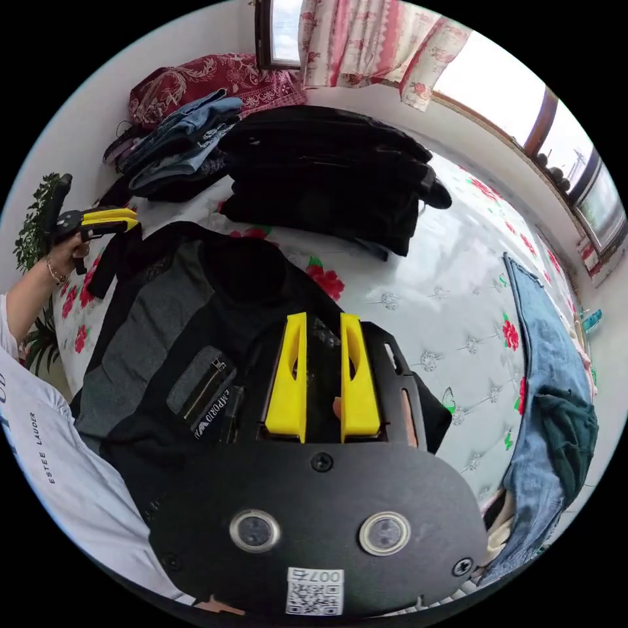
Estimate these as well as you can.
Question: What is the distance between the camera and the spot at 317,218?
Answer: 34.7 cm.

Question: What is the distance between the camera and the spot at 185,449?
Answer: 22.3 cm.

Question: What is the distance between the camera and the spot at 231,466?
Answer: 4.2 cm.

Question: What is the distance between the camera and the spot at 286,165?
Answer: 27.0 cm.

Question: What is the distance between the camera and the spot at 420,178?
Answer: 22.7 cm.

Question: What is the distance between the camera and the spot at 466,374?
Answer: 30.7 cm.

